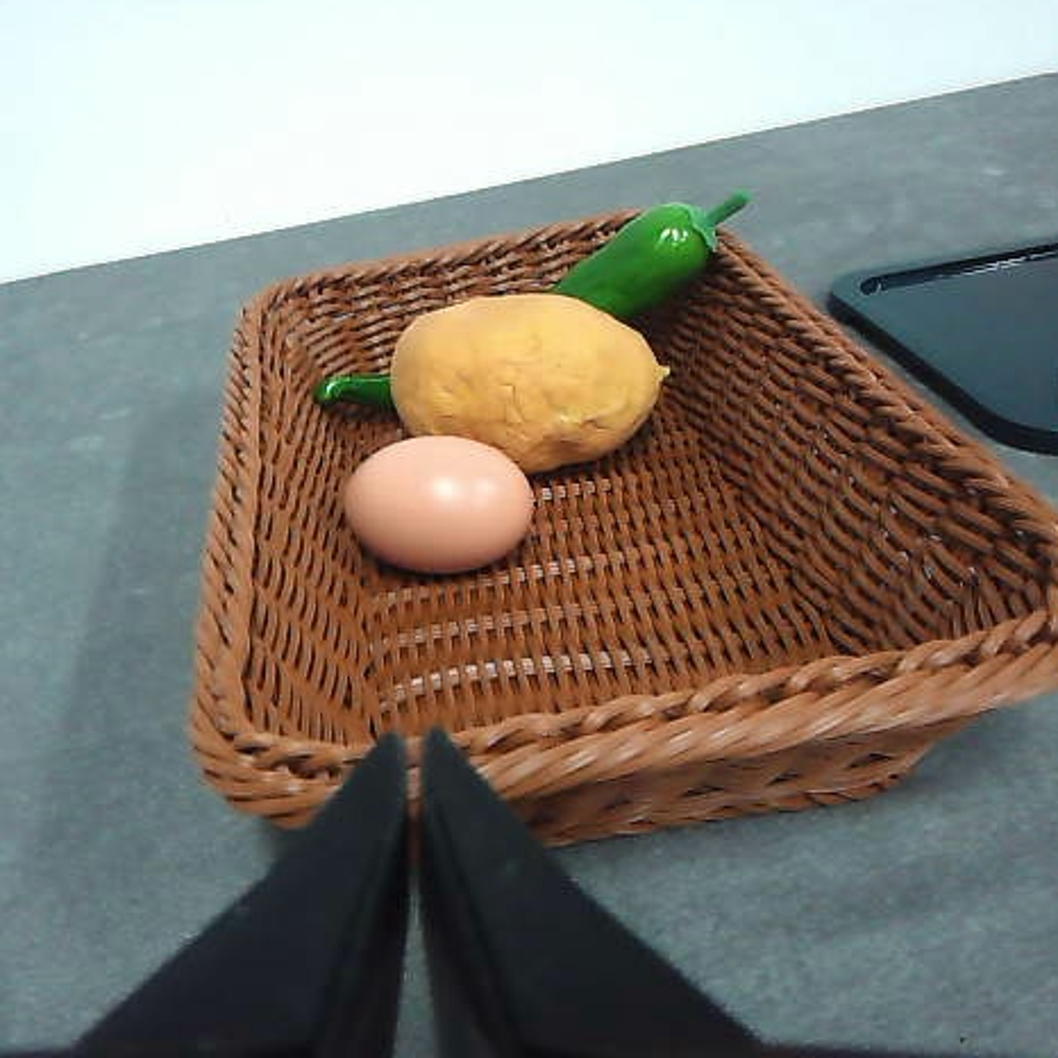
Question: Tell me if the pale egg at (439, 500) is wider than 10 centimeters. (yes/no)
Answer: no

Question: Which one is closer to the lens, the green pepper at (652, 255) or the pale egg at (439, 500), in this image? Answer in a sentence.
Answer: Weighing the green pepper at (652, 255) against the pale egg at (439, 500) for camera distance, the nearer is the pale egg.

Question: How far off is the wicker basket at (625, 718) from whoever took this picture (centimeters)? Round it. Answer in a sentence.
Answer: The camera is separated from the wicker basket at (625, 718) by 20 centimeters.

